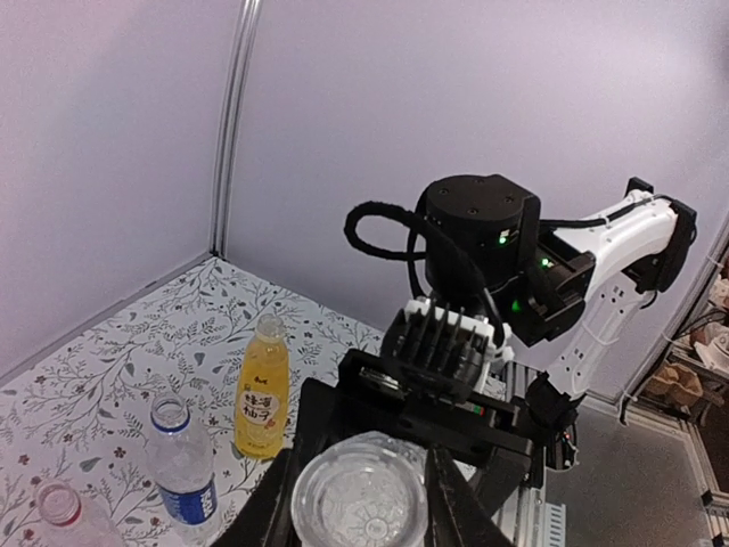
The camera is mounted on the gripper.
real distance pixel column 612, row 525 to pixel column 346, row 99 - 0.890 meters
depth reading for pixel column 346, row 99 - 0.694 meters
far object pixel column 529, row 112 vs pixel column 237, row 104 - pixel column 237, row 104
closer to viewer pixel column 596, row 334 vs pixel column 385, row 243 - pixel column 596, row 334
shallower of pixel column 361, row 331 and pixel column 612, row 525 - pixel column 612, row 525
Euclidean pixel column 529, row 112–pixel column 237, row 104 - 0.590 meters
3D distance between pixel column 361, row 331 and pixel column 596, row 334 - 0.445 meters
